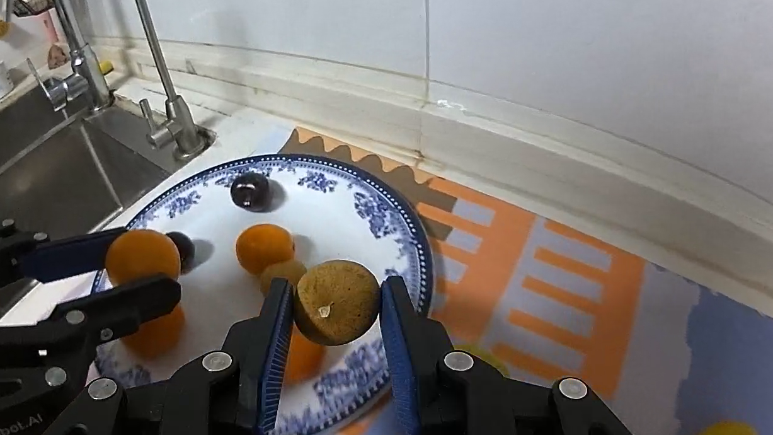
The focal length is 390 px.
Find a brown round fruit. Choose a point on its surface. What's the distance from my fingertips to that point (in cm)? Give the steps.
Where the fingertips would meet: at (339, 290), depth: about 12.9 cm
Brown round fruit: at (338, 294), depth: about 11.3 cm
Forward = object depth - fingertip depth = 11.3 - 12.9 = -1.6 cm
Right of the fingertips: about 0.0 cm
Down from the fingertips: about -0.3 cm
Straight-line distance = sqrt(forward^2 + right^2 + down^2) = sqrt((-1.6)^2 + 0.0^2 + (-0.3)^2) = 1.6 cm
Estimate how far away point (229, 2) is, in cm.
35.7
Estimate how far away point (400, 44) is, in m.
0.276
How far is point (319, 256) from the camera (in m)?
0.237
